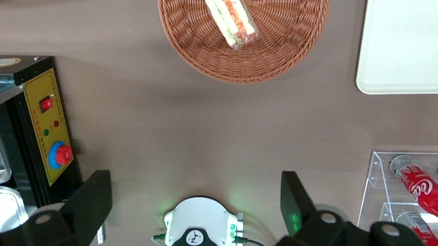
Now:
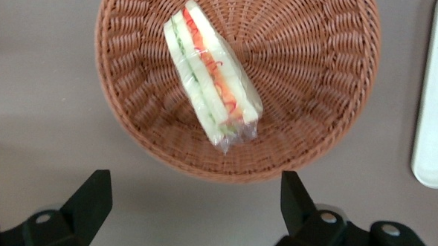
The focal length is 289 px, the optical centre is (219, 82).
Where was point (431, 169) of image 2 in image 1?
[368, 83]
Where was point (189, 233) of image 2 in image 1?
[208, 126]
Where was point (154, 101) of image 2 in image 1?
[190, 32]
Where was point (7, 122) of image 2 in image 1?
[91, 46]
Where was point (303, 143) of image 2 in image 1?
[283, 58]
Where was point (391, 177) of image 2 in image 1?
[343, 88]
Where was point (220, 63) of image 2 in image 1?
[234, 2]
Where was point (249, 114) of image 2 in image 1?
[250, 29]
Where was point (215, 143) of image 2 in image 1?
[230, 45]
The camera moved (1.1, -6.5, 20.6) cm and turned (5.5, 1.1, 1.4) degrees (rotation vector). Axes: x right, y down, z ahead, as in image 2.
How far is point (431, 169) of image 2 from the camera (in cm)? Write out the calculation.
In image 1: (368, 83)
Lens distortion: small
Corrected for the turn = (368, 83) rotated by (-5.5, -1.1, -1.4) degrees = (362, 107)
Shift in x = 362 - 431 = -69 px
Pixels from centre = 362 - 219 = 143 px
Depth = (focal length * move right - pixels from centre * move ahead) / shift = (289 * 1.1 - 143 * 20.6) / (-69) = (317.9 - 2945.8) / (-69) = -2627.9 / (-69) = 38.1 cm
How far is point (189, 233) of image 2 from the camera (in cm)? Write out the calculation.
In image 1: (208, 126)
Lens distortion: small
Corrected for the turn = (208, 126) rotated by (-5.5, -1.1, -1.4) degrees = (204, 155)
Shift in y = 155 - 233 = -78 px
Pixels from centre = 155 - 82 = 73 px
Depth = (focal length * move down - pixels from centre * move ahead) / shift = (289 * (-6.5) - 73 * 20.6) / (-78) = (-1878.5 - 1503.8) / (-78) = -3382.3 / (-78) = 43.4 cm
